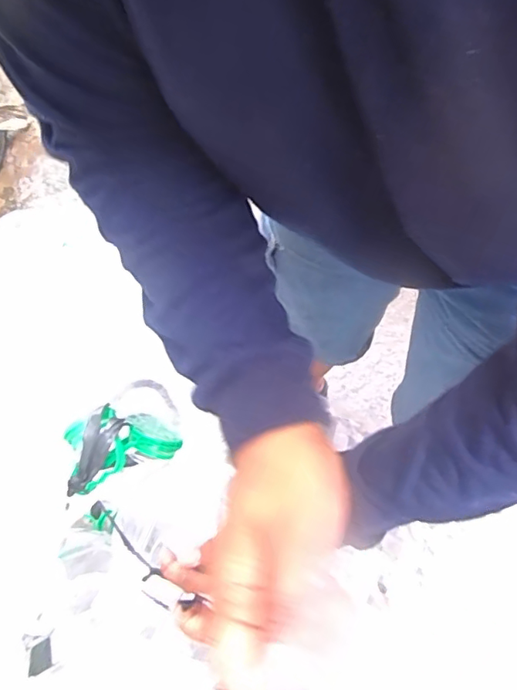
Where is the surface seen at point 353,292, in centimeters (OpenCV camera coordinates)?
(11.2, -6.1, 62.6)

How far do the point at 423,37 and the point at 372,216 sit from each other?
10.0cm

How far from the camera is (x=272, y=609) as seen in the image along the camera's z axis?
0.22 meters

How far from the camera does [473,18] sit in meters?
0.14

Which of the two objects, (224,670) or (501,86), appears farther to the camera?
(224,670)

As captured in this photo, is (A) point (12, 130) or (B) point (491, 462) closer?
(B) point (491, 462)

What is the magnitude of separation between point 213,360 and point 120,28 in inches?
5.88

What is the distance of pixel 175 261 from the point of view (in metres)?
0.29

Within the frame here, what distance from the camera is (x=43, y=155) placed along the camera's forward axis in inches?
67.83

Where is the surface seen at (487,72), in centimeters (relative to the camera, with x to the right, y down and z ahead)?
(6.2, -7.4, 14.5)

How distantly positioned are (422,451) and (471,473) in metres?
0.03

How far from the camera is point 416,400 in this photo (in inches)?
25.37

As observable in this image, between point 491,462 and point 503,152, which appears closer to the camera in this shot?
point 503,152

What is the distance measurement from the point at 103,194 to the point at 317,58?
17.0 centimetres

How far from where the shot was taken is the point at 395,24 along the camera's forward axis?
5.84 inches

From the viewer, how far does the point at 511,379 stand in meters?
0.31

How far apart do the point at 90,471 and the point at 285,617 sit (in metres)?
0.35

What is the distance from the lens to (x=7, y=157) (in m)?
1.73

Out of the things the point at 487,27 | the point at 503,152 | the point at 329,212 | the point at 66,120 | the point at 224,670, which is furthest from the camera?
the point at 66,120

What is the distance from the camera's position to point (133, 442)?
1.699 feet

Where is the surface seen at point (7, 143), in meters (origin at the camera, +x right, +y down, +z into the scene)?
(-0.821, -0.657, 1.747)

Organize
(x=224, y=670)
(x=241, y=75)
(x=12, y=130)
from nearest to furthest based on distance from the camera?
(x=241, y=75) < (x=224, y=670) < (x=12, y=130)

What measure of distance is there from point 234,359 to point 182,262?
0.06 m
